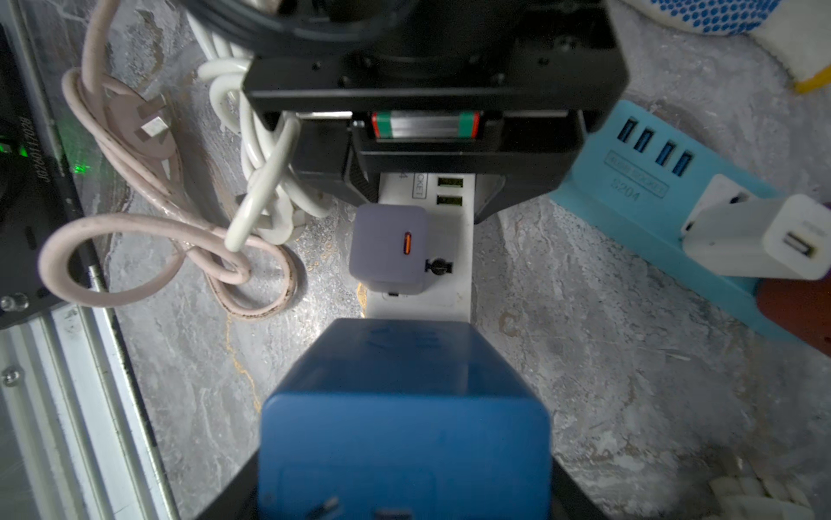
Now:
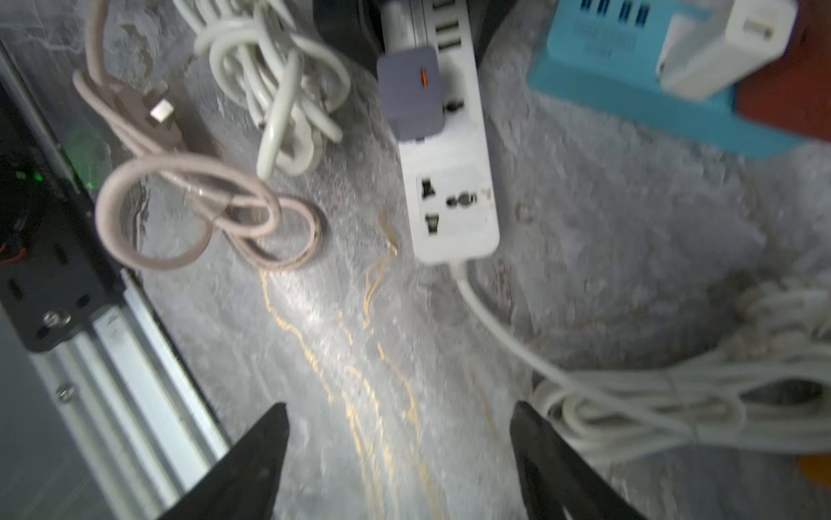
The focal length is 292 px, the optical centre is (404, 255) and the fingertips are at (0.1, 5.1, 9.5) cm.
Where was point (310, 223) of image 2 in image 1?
[286, 277]
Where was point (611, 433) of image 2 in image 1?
out of view
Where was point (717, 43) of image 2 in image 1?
[751, 243]
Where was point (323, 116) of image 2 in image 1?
[308, 200]
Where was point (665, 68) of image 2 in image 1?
[692, 229]
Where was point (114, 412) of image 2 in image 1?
[55, 407]
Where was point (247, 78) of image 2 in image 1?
[242, 128]
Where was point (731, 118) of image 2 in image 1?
[749, 301]
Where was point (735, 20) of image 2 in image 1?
[776, 228]
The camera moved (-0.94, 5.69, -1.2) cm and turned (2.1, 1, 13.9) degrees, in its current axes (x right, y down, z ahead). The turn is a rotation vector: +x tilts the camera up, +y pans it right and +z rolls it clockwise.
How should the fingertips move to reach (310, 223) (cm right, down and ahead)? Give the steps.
Same point in image 1: (286, 277)
Lens distortion: small
Without the rotation = (286, 277) rotated by (-2.1, -1, -13.9) degrees = (290, 317)
Shift in y = 317 − 223 = 94 px
Pixels from centre = 317 − 255 = 62 px
Depth = (focal length × move down − pixels from centre × move ahead) / shift = (292 × 5.69 − 62 × (-1.2)) / 94 = (1661.48 − (-74.4)) / 94 = 1735.88 / 94 = 18.5 cm
Right of the camera = (x − centre x) × depth / focal length = (310 − 404) × 18.5 / 292 = -6.0 cm
Down from the camera = (y − centre y) × depth / focal length = (223 − 255) × 18.5 / 292 = -2.0 cm
Offset = (right, down, depth) − fingertips = (-6.0, -2.0, 18.5) − (0.1, 5.1, 9.5) = (-6.1, -7.1, 9.0) cm
Would closing now pinch that exact spot? no
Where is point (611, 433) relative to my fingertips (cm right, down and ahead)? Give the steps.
Same point in image 1: out of view, so can't triangulate
Estimated depth ≈ 17.1 cm
Right of the camera ≈ 12.2 cm
Down from the camera ≈ 9.7 cm
Offset = (right, down, depth) − fingertips = (12.2, 9.7, 17.1) − (0.1, 5.1, 9.5) = (12.1, 4.6, 7.6) cm
Would closing now pinch that exact spot? no
